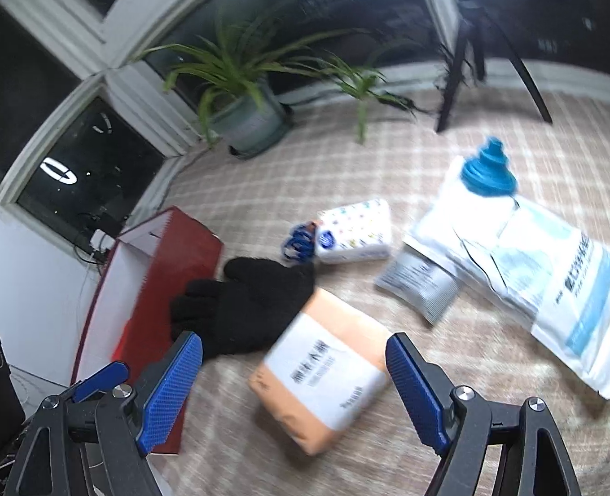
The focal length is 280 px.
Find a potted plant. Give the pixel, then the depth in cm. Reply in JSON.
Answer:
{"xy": [247, 115], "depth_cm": 42.2}

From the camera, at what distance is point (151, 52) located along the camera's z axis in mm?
478

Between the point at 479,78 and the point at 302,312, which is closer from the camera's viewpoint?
the point at 302,312

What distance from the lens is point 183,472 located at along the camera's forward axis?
0.752 feet

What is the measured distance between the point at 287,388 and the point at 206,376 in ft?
0.497

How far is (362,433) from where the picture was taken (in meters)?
0.187

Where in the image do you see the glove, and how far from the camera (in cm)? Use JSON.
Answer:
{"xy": [247, 303], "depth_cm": 29.9}

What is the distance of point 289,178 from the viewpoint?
407mm

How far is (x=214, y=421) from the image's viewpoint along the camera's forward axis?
0.252 meters

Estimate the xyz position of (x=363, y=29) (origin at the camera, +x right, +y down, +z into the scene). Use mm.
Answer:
(104, -370, 354)

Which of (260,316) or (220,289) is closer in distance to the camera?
(260,316)

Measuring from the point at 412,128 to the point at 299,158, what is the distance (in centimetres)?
18.0

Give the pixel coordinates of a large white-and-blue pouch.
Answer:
(570, 290)

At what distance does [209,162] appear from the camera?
601 millimetres

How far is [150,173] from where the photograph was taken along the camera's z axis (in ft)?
2.241

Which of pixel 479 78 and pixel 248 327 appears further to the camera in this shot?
pixel 479 78

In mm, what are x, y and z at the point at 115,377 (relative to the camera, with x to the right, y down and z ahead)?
(-144, 97, 158)

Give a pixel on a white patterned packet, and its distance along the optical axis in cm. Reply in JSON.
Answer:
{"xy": [357, 229], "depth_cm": 26.2}

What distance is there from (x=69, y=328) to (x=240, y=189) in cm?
51.0

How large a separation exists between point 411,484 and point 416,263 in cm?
19.1

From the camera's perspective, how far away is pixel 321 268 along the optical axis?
0.296 meters
